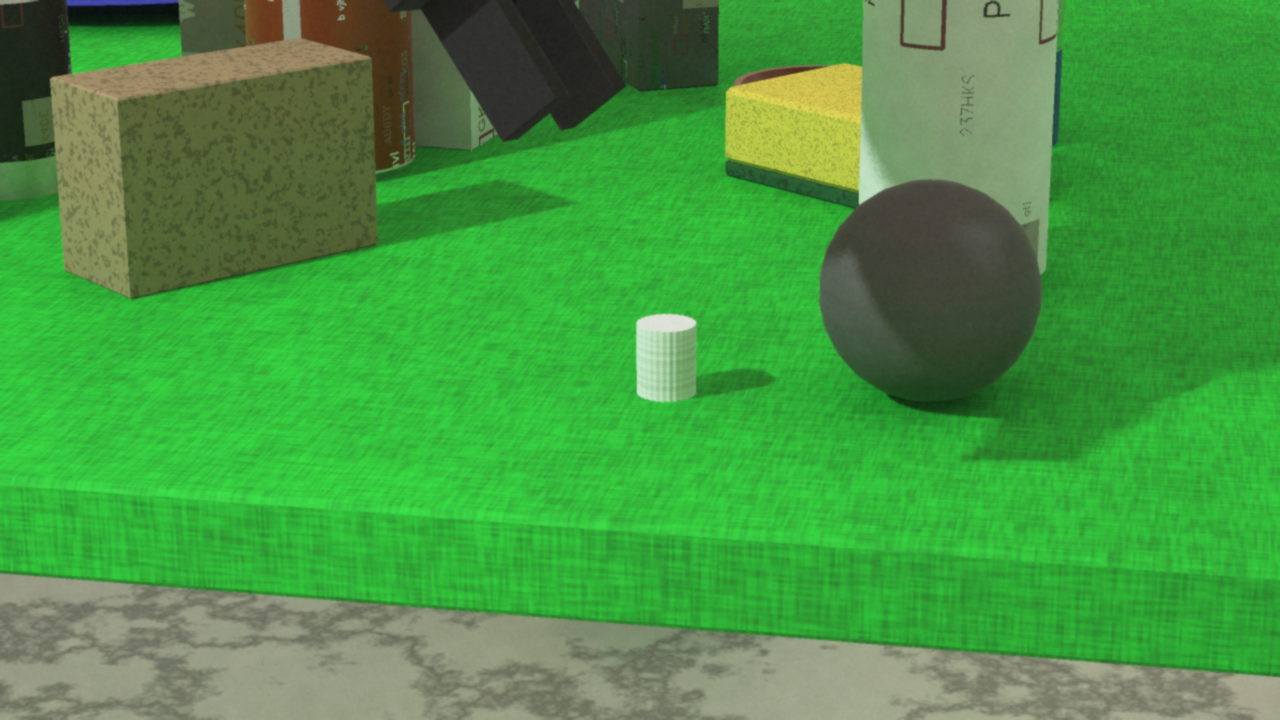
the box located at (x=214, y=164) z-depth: 36 inches.
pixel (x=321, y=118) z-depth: 37 inches.
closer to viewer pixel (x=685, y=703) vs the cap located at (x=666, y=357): The cap located at (x=666, y=357).
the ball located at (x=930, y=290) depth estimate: 30 inches.
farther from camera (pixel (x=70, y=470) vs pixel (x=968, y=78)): Pixel (x=968, y=78).
